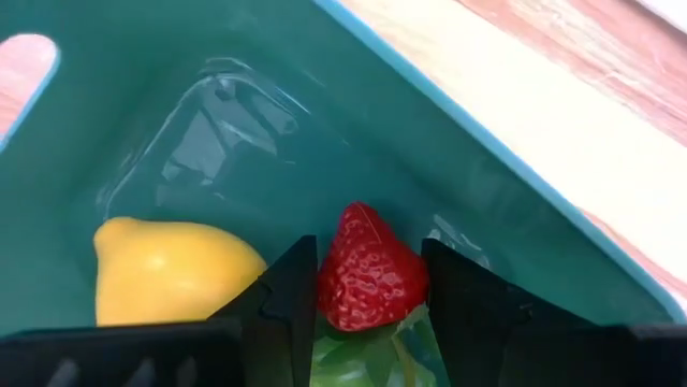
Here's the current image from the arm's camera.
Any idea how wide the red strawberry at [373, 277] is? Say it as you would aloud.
Twenty-six millimetres
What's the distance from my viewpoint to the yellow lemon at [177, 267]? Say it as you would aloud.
Eighty-three millimetres
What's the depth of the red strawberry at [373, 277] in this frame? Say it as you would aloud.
Eighty-four millimetres
